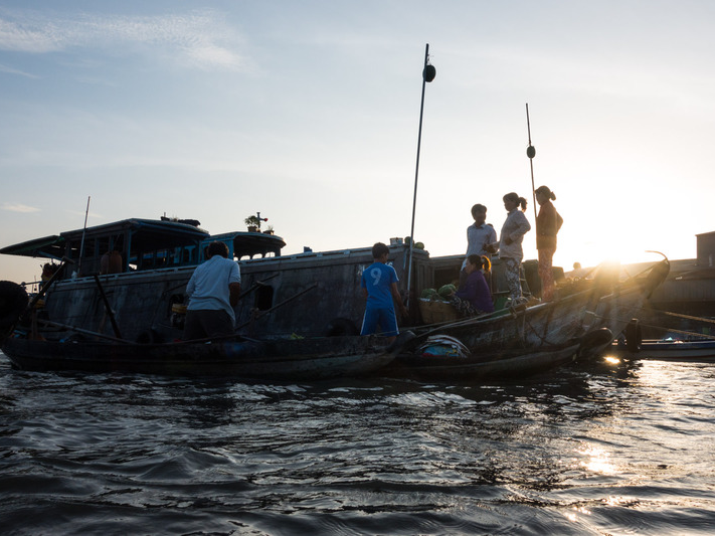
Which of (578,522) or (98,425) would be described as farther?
(98,425)

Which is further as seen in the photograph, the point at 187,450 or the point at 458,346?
the point at 458,346

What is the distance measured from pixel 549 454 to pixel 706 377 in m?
8.37

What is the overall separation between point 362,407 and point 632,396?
11.8 feet

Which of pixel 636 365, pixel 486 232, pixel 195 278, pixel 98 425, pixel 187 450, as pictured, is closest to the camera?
pixel 187 450

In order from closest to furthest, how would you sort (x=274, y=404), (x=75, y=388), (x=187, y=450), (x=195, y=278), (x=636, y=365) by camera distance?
(x=187, y=450) < (x=274, y=404) < (x=75, y=388) < (x=195, y=278) < (x=636, y=365)

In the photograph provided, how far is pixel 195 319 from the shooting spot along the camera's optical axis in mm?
8293

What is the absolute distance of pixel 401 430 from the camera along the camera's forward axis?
4.26 meters

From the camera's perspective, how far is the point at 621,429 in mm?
4567

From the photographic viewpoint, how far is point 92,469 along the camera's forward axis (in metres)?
3.11

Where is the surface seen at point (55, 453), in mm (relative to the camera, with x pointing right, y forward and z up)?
(-1855, 3458, -1139)

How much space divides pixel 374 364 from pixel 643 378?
5227mm

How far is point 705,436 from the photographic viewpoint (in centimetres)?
444

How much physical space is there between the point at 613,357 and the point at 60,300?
16500 millimetres

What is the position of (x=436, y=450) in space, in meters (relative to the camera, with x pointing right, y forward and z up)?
(0.51, 3.65, -1.17)

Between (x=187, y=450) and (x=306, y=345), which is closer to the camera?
(x=187, y=450)

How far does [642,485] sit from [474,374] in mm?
4816

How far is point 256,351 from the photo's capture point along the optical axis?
7.92 m

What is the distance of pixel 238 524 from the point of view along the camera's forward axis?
2.27 meters

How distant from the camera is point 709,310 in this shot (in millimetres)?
33514

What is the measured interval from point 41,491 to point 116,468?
1.64ft

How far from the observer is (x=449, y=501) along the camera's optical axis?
8.58 ft

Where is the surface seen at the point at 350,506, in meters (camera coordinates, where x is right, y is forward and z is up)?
(-0.03, 2.52, -1.06)
